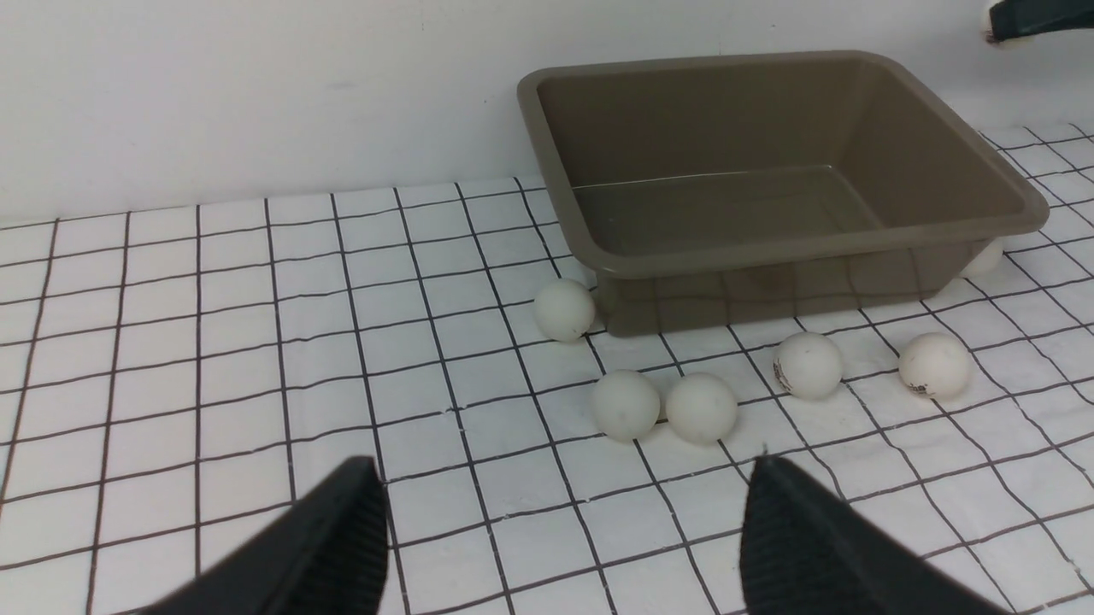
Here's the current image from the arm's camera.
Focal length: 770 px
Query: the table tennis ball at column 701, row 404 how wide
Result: roughly 4.0 centimetres
